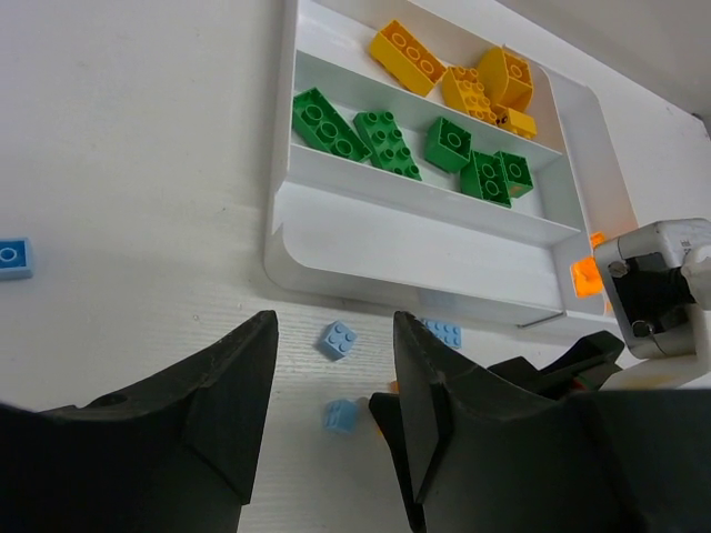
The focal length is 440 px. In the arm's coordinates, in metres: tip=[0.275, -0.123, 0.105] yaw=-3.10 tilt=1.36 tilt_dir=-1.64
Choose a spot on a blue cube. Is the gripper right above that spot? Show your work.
Blue cube: pixel (341, 411)
Going straight down, the gripper lands at: (261, 377)
Offset right in the image ~ 0.041 m
Offset up in the image ~ -0.017 m
Image right, in the arm's axes = (cos(yaw), sin(yaw)) = (cos(-3.10), sin(-3.10)) = (-0.999, -0.042)
Image up, in the arm's axes = (-sin(yaw), cos(yaw)) = (0.042, -0.999)
Move = offset right * image right + offset up * image up = 0.041 * (-0.999, -0.042) + (-0.017) * (0.042, -0.999) = (-0.042, 0.015) m
Target = tip + move = (0.275, -0.123) + (-0.042, 0.015) = (0.233, -0.108) m
Distance to move = sqrt((-0.042)**2 + 0.015**2) = 0.045 m
Lined up (within 0.02 m)? 0.045 >= 0.02, so no
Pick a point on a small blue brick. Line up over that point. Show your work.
Small blue brick: pixel (16, 250)
Going straight down, the gripper lands at: (261, 377)
Offset right in the image ~ -0.121 m
Offset up in the image ~ 0.046 m
Image right, in the arm's axes = (cos(yaw), sin(yaw)) = (cos(-3.10), sin(-3.10)) = (-0.999, -0.042)
Image up, in the arm's axes = (-sin(yaw), cos(yaw)) = (0.042, -0.999)
Move = offset right * image right + offset up * image up = -0.121 * (-0.999, -0.042) + 0.046 * (0.042, -0.999) = (0.123, -0.041) m
Target = tip + move = (0.275, -0.123) + (0.123, -0.041) = (0.398, -0.164) m
Distance to move = sqrt(0.123**2 + (-0.041)**2) = 0.130 m
Lined up before the move (within 0.02 m)? 0.130 >= 0.02, so no
